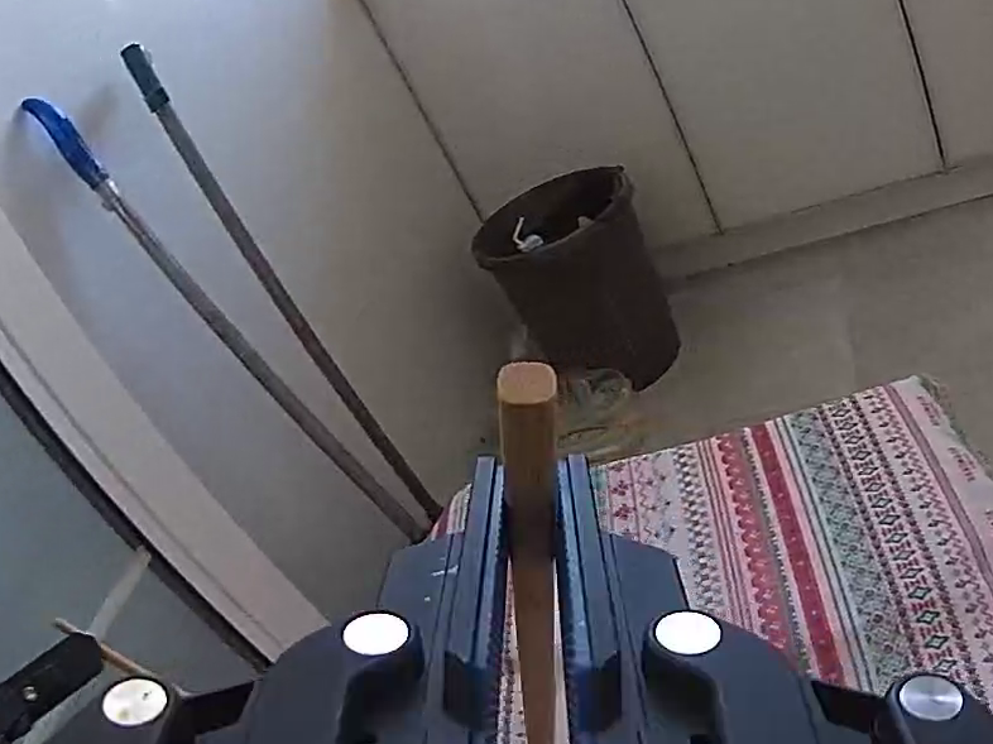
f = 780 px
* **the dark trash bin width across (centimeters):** 21.5
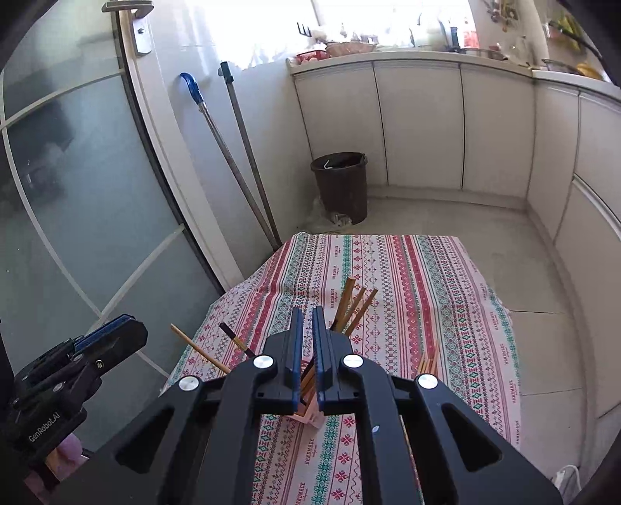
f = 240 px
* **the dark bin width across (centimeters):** 21.6
